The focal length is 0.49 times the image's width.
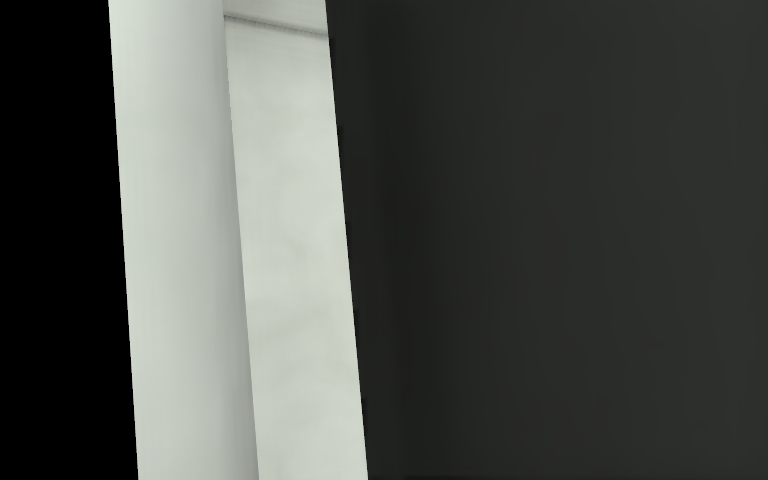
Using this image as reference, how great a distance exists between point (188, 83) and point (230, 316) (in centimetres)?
23.7

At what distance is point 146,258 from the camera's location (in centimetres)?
35.4

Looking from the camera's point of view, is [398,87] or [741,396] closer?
[741,396]

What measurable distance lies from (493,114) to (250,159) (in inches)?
60.30

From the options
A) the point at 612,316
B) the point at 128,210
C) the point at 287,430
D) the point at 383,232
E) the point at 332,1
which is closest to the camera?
the point at 612,316

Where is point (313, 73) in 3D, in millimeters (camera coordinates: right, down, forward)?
(-314, -741, 1709)

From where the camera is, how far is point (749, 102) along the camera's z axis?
0.295 feet

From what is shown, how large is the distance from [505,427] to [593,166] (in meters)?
0.115

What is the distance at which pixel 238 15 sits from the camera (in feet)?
5.120

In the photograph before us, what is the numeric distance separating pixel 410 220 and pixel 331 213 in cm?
149.2

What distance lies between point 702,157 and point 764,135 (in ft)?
0.040

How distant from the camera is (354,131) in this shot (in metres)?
0.287

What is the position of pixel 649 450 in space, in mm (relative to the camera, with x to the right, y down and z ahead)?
(79, 63, 115)

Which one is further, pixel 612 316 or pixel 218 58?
pixel 218 58

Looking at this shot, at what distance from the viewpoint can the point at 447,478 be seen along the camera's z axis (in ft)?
0.682

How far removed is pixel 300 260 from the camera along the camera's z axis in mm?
1611

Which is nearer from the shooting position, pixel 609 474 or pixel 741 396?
pixel 741 396

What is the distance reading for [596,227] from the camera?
0.125 m

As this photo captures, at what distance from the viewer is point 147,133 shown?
36.3cm

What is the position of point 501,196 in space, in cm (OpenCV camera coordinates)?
(4.9, -1.8, 16.1)

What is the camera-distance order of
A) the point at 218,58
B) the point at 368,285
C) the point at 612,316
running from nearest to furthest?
the point at 612,316, the point at 368,285, the point at 218,58

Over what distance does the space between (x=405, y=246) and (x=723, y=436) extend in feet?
0.523

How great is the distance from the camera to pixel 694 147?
0.328ft
